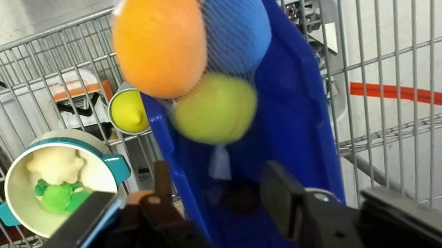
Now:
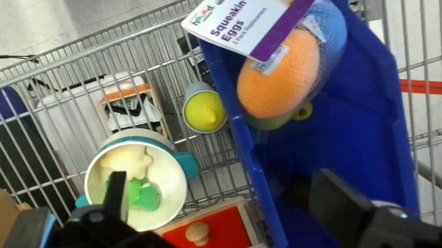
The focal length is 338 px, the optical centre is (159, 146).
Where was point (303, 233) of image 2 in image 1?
[241, 239]
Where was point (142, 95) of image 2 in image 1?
[94, 94]
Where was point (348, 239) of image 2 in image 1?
on the gripper
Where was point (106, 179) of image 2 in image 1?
[36, 183]
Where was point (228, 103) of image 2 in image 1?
[146, 101]
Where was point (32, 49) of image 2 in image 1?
out of view
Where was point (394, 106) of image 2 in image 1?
[318, 107]
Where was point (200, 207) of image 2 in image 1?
hidden
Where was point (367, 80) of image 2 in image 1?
[293, 79]
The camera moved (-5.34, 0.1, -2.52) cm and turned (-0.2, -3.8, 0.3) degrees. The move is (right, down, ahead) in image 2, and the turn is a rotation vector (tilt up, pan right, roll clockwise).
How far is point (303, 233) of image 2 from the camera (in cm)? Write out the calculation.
In image 1: (241, 239)
Lens distortion: small
With the camera's turn undone = (241, 239) rotated by (0.2, 3.8, -0.3) degrees = (266, 239)
Disparity in x = 266 - 303 = -37 px
Pixels from centre = 266 - 159 = 107 px
Depth = (focal length * move right - pixels from centre * move ahead) / disparity = (338 * (-5.34) - 107 * (-2.52)) / (-37) = (-1804.92 - (-269.64)) / (-37) = -1535.28 / (-37) = 41.5 cm
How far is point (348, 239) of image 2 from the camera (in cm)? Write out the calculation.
In image 1: it moves with the camera, so can't triangulate
Depth by eye: about 13.3 cm
